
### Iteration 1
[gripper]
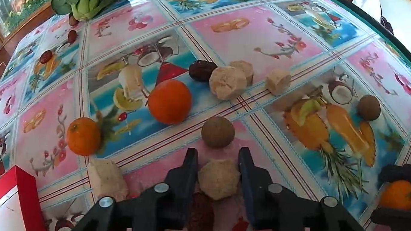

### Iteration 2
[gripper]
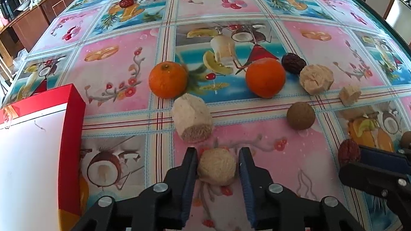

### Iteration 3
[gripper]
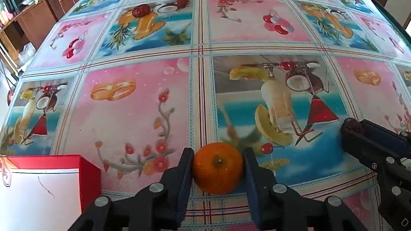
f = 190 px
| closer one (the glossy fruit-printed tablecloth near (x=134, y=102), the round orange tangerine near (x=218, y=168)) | round orange tangerine |
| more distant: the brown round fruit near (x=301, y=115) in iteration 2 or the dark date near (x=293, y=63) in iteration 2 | dark date |
